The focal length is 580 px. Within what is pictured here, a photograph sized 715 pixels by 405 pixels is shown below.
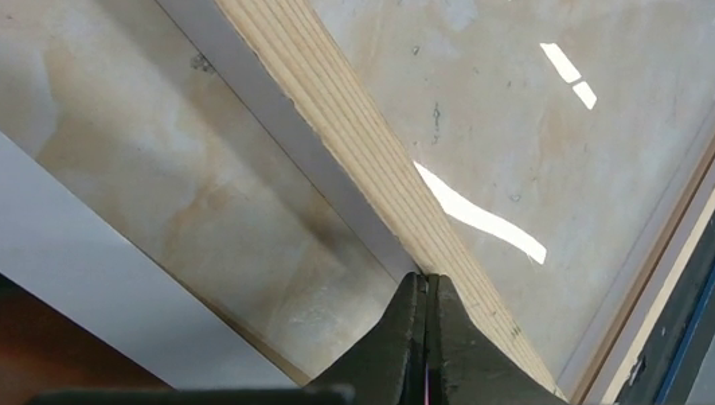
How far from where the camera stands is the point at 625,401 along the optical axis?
32.0 centimetres

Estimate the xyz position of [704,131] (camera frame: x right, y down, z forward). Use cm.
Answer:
(19.2, -4.0, 30.1)

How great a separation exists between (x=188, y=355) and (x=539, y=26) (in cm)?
14.4

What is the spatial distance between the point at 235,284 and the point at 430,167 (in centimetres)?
6.5

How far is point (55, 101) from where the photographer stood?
104mm

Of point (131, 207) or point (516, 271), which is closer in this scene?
point (131, 207)

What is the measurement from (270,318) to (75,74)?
68mm

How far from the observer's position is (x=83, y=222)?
108 mm

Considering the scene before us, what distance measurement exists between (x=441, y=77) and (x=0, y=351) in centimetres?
11.8

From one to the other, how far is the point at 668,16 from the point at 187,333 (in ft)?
0.783

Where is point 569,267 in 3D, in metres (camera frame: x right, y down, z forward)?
(0.090, 0.027, 0.237)

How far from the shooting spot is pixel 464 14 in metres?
0.162

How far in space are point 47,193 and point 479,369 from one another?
77 millimetres

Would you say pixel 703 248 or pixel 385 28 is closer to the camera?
pixel 385 28

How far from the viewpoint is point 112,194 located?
11.3 centimetres

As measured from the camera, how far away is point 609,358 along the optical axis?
0.854 ft

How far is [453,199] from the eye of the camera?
17.8 centimetres

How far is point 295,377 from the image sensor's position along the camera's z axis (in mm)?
152

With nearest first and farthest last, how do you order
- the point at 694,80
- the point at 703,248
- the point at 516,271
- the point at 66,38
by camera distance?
1. the point at 66,38
2. the point at 516,271
3. the point at 694,80
4. the point at 703,248

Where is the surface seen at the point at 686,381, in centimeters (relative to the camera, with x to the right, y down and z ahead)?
(22.9, 12.5, 37.6)

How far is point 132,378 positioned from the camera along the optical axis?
12.2cm

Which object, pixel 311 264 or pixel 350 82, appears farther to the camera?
pixel 311 264

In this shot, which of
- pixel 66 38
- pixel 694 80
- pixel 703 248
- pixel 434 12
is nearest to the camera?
pixel 66 38
